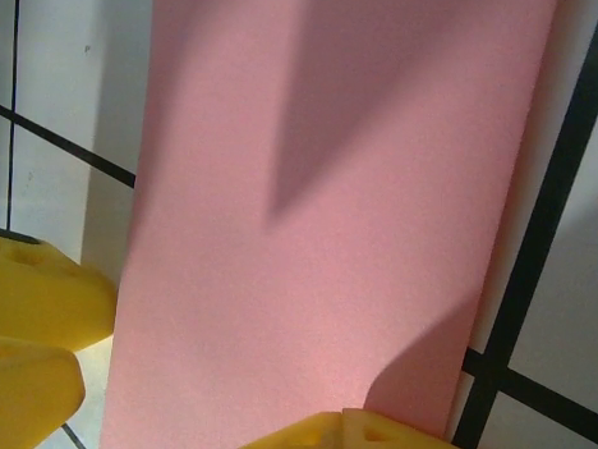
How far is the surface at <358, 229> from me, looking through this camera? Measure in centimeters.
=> 9.0 cm
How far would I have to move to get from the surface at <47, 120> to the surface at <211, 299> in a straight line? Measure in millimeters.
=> 103 mm
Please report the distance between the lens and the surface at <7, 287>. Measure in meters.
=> 0.144 m
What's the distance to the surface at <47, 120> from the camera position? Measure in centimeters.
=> 18.0 cm
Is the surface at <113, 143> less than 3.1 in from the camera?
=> no
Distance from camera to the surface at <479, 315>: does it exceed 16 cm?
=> no
